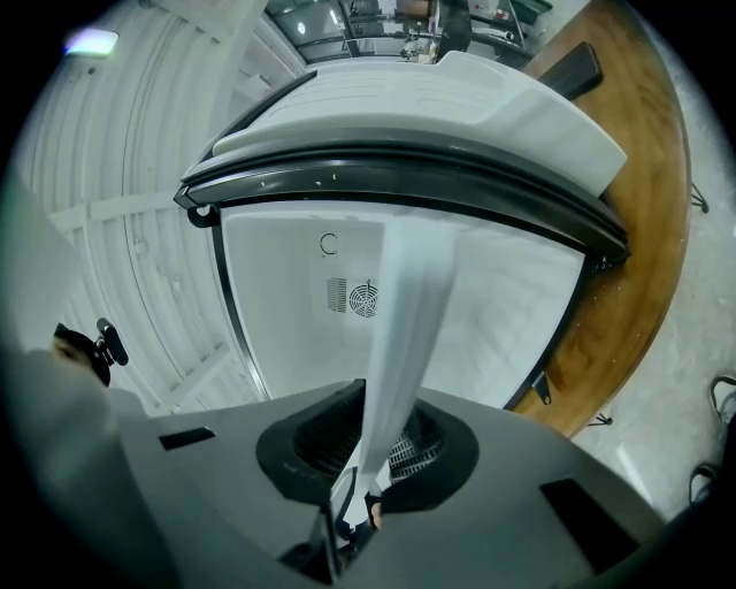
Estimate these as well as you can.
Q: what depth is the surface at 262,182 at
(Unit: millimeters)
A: Approx. 100 millimeters.
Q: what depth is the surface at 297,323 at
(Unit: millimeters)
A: Approx. 360 millimeters.
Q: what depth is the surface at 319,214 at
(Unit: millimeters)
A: Approx. 147 millimeters.
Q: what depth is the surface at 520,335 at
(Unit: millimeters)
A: Approx. 211 millimeters.
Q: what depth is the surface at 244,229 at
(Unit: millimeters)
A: Approx. 186 millimeters.
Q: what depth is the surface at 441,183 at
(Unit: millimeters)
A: Approx. 91 millimeters.
